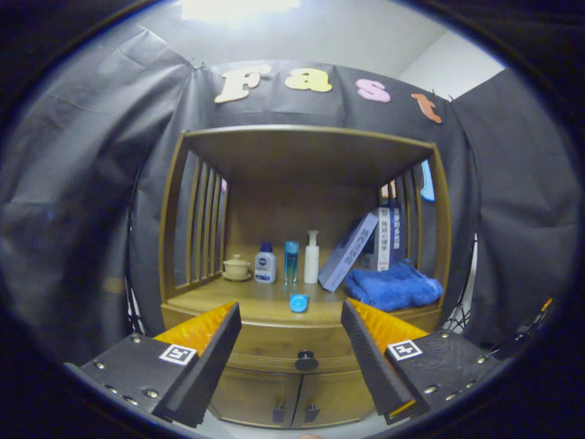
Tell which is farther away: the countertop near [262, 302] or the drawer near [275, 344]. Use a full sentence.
Out of the countertop near [262, 302] and the drawer near [275, 344], the one further from the camera is the countertop.

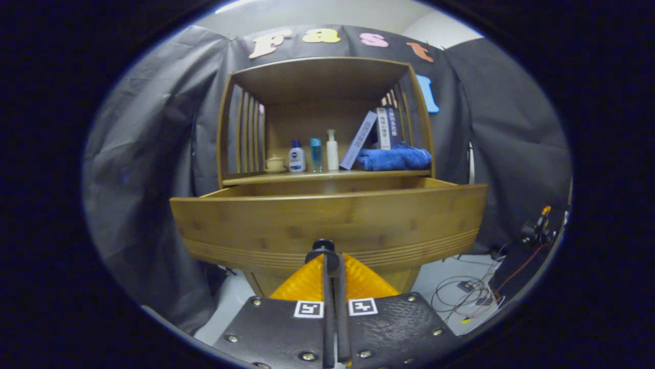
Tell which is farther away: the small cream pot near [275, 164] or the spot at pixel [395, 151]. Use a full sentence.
Out of the small cream pot near [275, 164] and the spot at pixel [395, 151], the one further from the camera is the small cream pot near [275, 164].

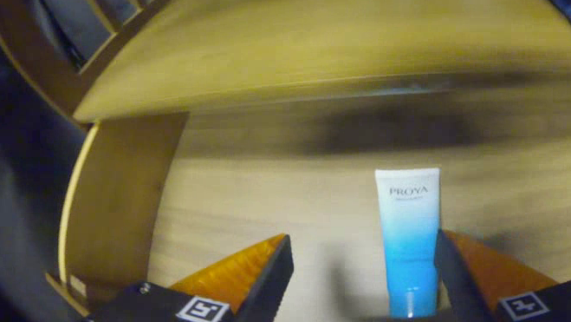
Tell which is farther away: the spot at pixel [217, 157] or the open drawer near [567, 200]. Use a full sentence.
Out of the spot at pixel [217, 157] and the open drawer near [567, 200], the one further from the camera is the spot at pixel [217, 157].

